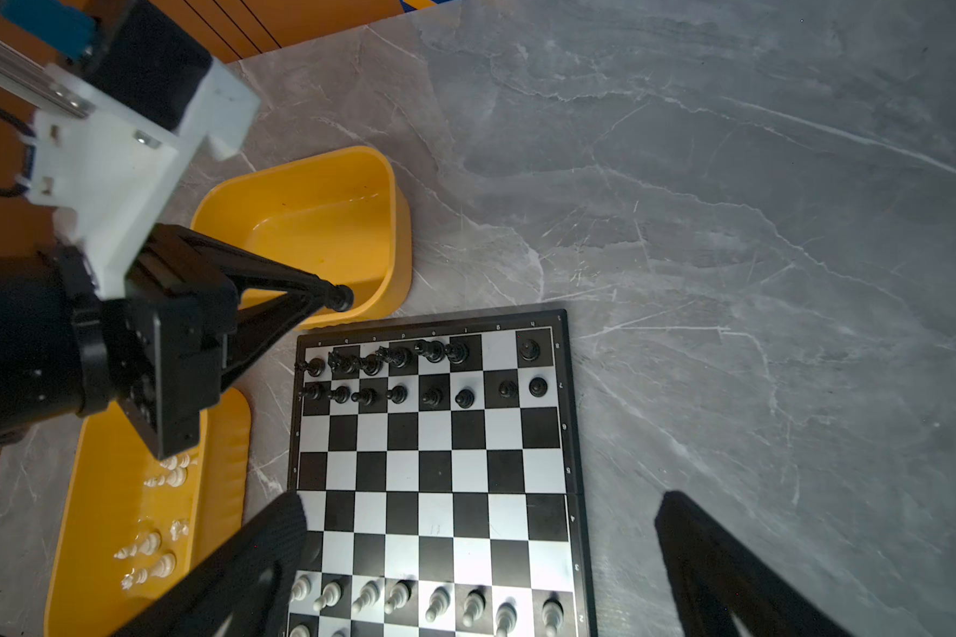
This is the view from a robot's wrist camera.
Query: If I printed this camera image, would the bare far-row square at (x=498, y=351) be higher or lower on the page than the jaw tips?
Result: higher
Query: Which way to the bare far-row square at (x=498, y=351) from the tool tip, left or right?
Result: right
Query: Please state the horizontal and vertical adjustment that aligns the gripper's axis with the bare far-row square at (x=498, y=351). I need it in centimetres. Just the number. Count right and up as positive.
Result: (2.0, -10.0)
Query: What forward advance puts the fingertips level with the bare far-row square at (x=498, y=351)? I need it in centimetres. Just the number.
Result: 21.7
